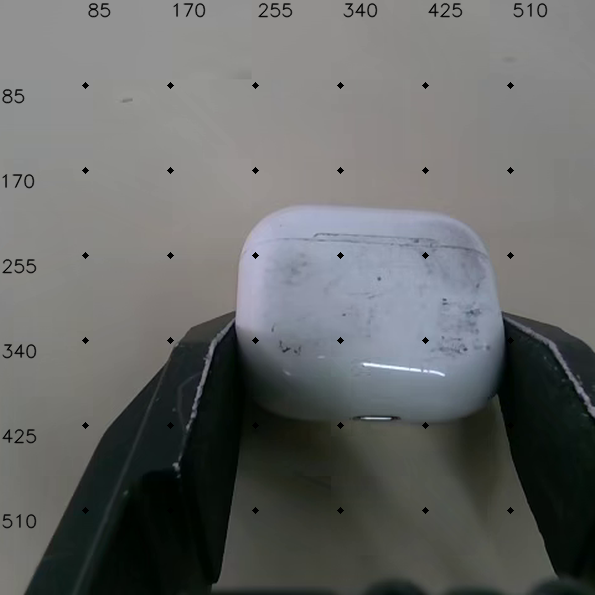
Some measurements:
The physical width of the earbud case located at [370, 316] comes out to 47 millimetres.
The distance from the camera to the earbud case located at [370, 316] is 83 millimetres.
